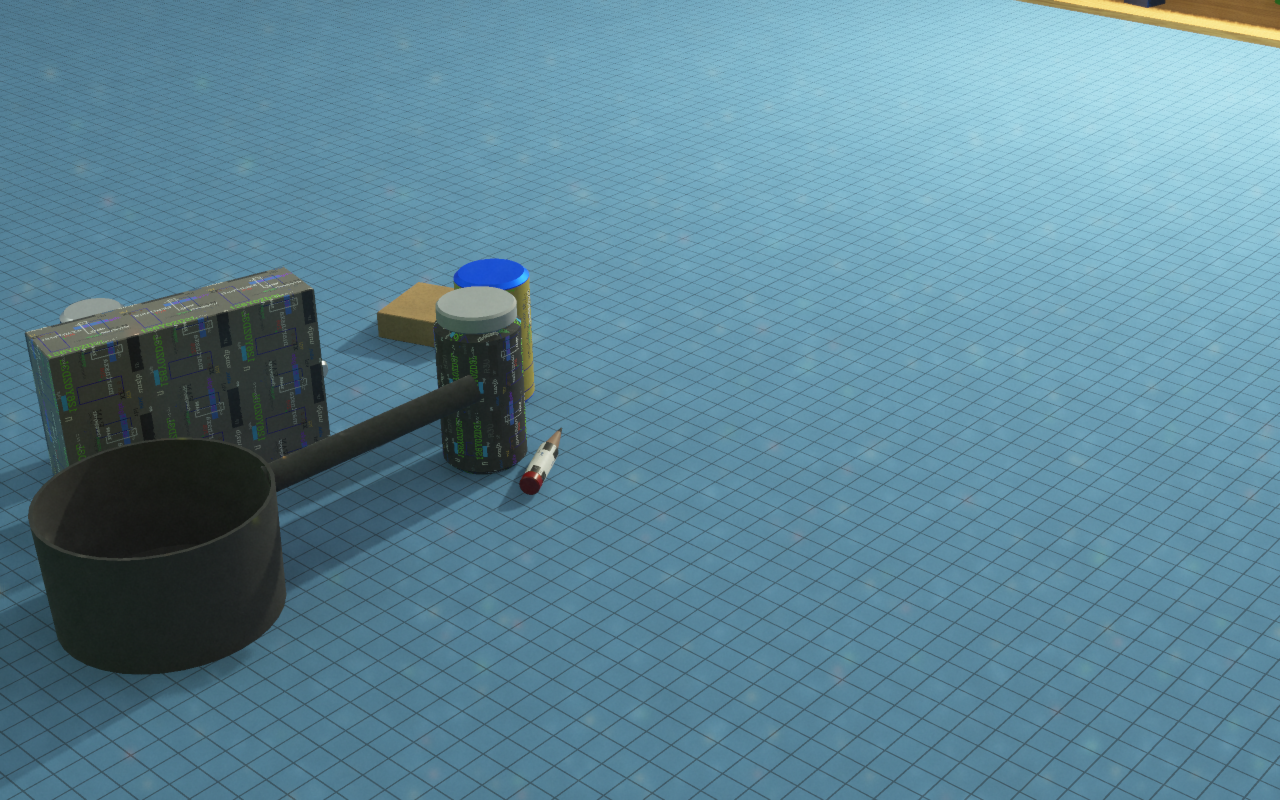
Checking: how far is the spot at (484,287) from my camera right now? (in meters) The spot at (484,287) sits 1.39 meters from the camera.
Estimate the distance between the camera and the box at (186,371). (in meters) The box at (186,371) sits 1.32 meters from the camera.
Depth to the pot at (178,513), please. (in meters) From where the picture was taken, the pot at (178,513) is about 1.30 meters away.
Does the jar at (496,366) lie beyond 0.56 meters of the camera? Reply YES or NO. YES.
